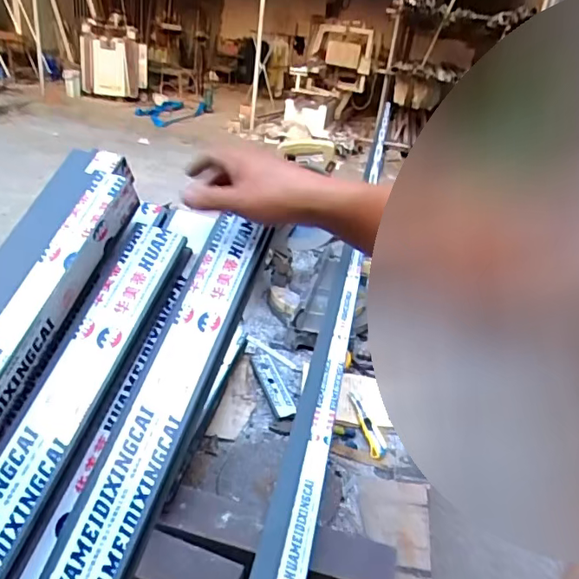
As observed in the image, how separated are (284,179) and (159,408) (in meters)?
0.249

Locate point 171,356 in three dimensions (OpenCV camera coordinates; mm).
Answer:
(-116, 66, 497)

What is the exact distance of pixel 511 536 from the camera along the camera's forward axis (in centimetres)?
166.8

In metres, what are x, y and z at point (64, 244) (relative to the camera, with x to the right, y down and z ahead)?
(-0.220, -0.044, 0.496)

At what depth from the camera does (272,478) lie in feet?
3.286

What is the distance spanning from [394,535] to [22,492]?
2.236ft

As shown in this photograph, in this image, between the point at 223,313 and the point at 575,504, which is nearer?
the point at 223,313

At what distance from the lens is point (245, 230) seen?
565 millimetres

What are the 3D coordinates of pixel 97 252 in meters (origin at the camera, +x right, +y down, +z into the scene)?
(-0.195, -0.038, 0.515)

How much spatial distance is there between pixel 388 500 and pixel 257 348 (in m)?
0.534

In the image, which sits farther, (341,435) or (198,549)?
(341,435)

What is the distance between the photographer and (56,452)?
0.433 metres

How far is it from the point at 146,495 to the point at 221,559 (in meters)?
0.396

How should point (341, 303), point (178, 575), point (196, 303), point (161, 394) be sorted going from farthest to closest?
point (341, 303)
point (178, 575)
point (196, 303)
point (161, 394)

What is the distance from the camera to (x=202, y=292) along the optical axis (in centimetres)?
53.3

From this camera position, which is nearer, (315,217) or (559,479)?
(315,217)

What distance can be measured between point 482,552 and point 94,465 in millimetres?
1572

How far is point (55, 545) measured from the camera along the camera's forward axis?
423 mm

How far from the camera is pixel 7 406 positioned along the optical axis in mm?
454

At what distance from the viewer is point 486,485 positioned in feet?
5.683

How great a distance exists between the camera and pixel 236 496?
3.082ft

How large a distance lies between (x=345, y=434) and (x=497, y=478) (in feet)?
3.029

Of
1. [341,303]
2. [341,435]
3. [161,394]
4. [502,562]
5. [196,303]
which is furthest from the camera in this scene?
[502,562]
